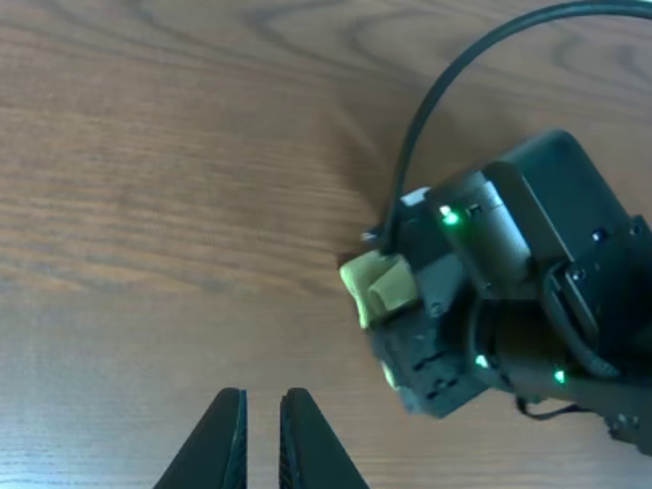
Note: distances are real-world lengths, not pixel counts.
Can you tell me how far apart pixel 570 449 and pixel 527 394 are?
0.280 metres

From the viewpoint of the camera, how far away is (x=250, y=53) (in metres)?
0.462

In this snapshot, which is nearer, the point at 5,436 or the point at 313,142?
the point at 5,436

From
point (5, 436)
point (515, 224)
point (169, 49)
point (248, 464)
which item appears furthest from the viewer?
point (169, 49)

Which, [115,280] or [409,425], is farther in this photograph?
[409,425]

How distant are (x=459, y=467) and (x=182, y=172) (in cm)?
34.0

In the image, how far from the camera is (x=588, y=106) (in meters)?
0.594

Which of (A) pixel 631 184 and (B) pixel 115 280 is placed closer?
(B) pixel 115 280

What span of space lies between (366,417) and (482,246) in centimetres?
24.6

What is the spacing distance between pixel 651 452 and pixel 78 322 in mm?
344

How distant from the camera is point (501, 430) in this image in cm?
48.3

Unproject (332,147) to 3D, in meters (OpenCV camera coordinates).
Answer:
(0.004, -0.088, 0.474)

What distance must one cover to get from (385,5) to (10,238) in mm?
409

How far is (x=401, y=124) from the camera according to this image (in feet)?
1.656

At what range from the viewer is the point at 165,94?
0.426 metres

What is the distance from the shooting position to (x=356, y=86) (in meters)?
0.495

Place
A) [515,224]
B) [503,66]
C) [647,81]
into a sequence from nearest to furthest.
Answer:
[515,224], [503,66], [647,81]

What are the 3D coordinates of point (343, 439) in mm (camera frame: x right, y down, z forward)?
(13, 157, 430)

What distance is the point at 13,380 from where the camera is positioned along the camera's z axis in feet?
1.145

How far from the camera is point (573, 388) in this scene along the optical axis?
0.225 meters

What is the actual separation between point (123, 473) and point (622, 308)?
0.331 m

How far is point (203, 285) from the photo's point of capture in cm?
41.0

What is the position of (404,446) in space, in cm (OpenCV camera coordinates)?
(6.3, 16.7, 44.8)
